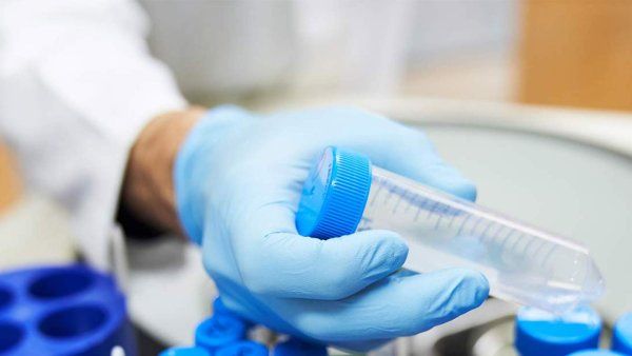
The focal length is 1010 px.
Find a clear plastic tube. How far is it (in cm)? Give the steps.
Pixel: (482, 244)
Opposite edges: (369, 196), (600, 293)
Size in pixels = √((600 - 369)² + (293 - 196)²) = 251 px
True size ≈ 9.7 cm
Depth = focal length · true size / size in pixels = 1010 · 9.7 / 251 = 39.0 cm
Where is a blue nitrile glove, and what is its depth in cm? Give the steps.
Pixel: (291, 264)
Opposite edges: (183, 144), (453, 317)
Size in pixels = √((453 - 183)² + (317 - 144)²) = 321 px
True size ≈ 12.4 cm
Depth = focal length · true size / size in pixels = 1010 · 12.4 / 321 = 39.0 cm
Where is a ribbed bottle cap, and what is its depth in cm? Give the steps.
Pixel: (334, 195)
Opposite edges: (314, 236), (354, 153)
Size in pixels = √((354 - 314)² + (236 - 153)²) = 92 px
True size ≈ 3.2 cm
Depth = focal length · true size / size in pixels = 1010 · 3.2 / 92 = 35.1 cm
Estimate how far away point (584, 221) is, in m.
0.499
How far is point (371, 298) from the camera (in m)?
0.367
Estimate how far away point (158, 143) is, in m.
0.520
